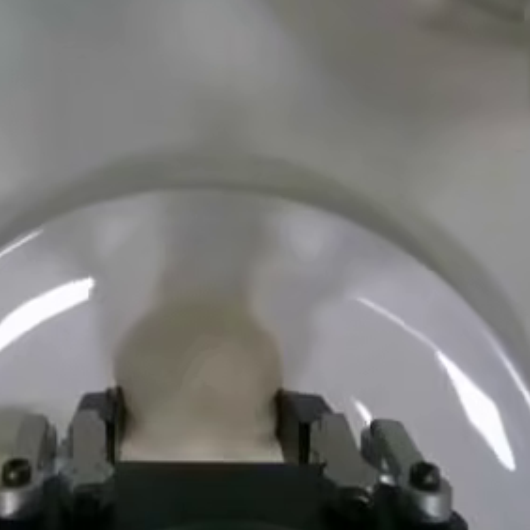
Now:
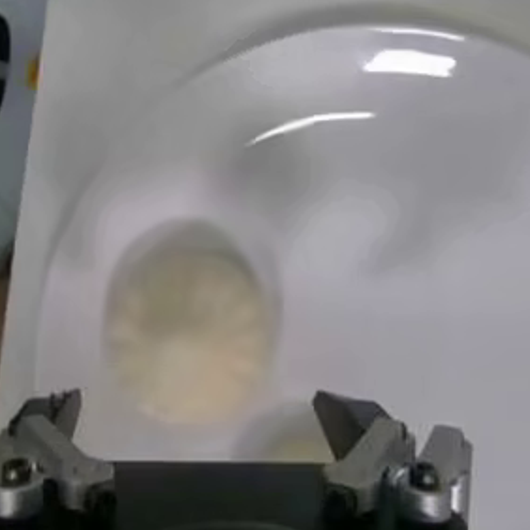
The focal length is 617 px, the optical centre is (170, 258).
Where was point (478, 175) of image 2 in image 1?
[310, 343]
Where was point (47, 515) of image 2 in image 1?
on the gripper
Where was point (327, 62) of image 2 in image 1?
[140, 232]
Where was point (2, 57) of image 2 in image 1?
out of view
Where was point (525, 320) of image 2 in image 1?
hidden
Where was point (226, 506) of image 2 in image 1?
on the gripper
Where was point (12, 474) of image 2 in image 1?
on the gripper
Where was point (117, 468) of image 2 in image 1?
on the gripper
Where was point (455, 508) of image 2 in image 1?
on the gripper
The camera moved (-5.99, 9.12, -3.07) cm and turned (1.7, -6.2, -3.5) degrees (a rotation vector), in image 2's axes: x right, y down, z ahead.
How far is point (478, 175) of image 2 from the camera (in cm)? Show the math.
Same point in image 1: (310, 343)
Lens distortion: small
Corrected for the turn = (310, 343) rotated by (-1.7, 6.2, 3.5) degrees = (377, 375)
Shift in y = 375 − 175 = 200 px
Pixels from centre = 375 − 258 = 117 px
Depth = (focal length × move down − pixels from centre × move ahead) / shift = (617 × 9.12 − 117 × (-3.07)) / 200 = (5627.04 − (-359.19)) / 200 = 5986.23 / 200 = 29.9 cm
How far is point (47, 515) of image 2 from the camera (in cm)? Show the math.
Same point in image 1: it moves with the camera, so can't triangulate
Estimated depth ≈ 14.4 cm
